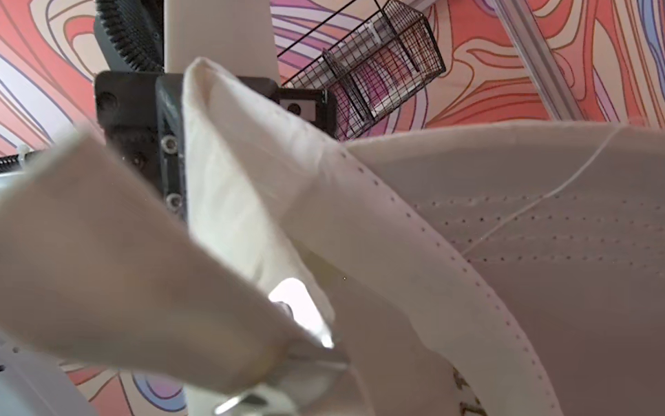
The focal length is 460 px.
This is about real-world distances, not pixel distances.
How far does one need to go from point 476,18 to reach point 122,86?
0.719 meters

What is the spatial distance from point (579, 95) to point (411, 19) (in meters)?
0.330

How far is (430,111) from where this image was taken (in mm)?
798

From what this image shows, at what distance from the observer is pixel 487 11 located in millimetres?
786

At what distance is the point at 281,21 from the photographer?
0.768 m

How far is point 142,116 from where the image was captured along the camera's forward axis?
20.7 centimetres

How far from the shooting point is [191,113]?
128mm

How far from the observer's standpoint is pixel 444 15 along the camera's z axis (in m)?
0.784

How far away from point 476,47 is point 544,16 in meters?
0.115

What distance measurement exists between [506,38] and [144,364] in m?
0.846

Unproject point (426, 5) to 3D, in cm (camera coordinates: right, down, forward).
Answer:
(15.7, -30.5, 75.9)

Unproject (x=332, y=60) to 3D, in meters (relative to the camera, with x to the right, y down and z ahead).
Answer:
(0.005, -0.210, 0.732)

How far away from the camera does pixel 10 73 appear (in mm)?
748

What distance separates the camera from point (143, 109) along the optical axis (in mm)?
206

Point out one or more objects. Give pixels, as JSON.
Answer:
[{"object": "metal buckle", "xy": [301, 306]}]
